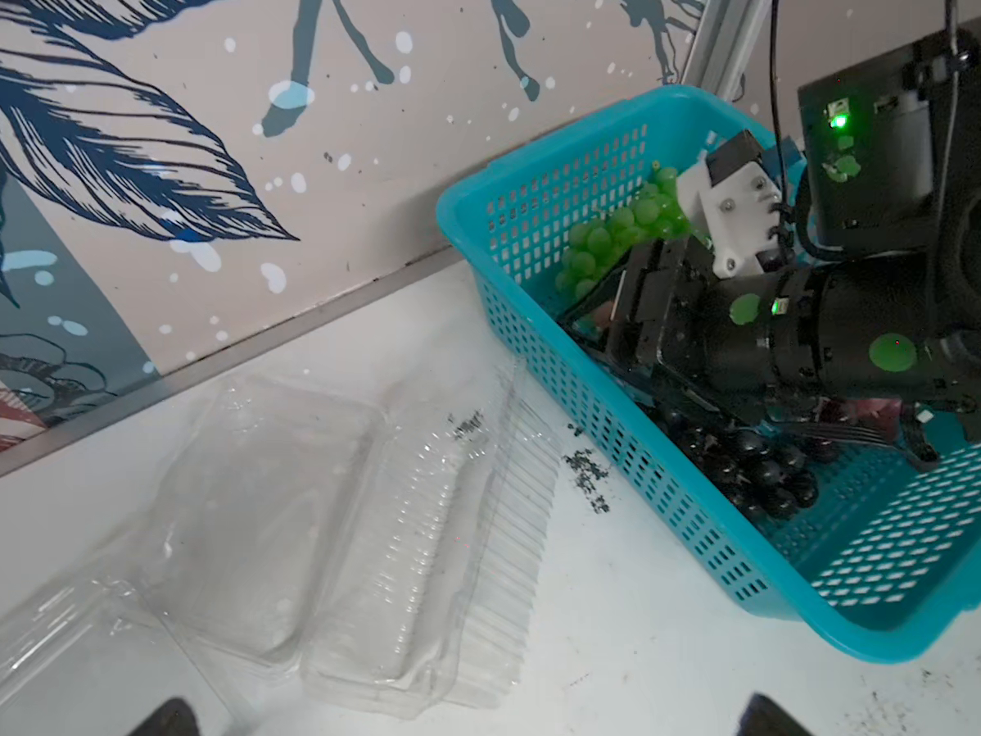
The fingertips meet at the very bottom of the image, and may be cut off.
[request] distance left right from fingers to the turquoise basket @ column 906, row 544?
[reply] Right: 24.3 cm
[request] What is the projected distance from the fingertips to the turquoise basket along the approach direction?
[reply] Roughly 17.7 cm
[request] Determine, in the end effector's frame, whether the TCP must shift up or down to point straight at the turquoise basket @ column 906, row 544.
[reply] Down
